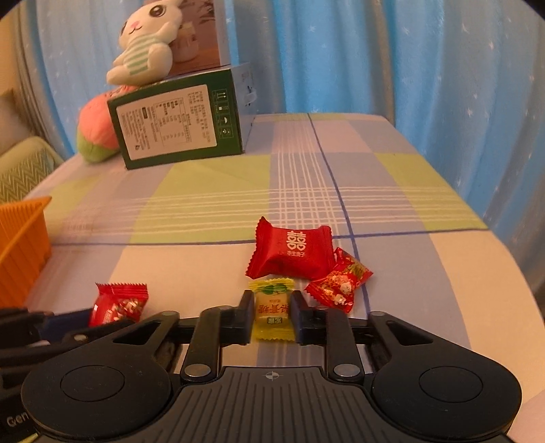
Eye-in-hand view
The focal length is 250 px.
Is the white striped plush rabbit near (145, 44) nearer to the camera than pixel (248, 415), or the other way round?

pixel (248, 415)

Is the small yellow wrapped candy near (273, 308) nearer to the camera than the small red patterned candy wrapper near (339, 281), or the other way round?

small yellow wrapped candy

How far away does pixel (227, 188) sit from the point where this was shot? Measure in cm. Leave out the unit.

29.1

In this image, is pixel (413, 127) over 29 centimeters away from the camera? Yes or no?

yes

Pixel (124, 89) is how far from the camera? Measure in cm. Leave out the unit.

39.8

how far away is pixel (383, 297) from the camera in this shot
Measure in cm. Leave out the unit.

16.9

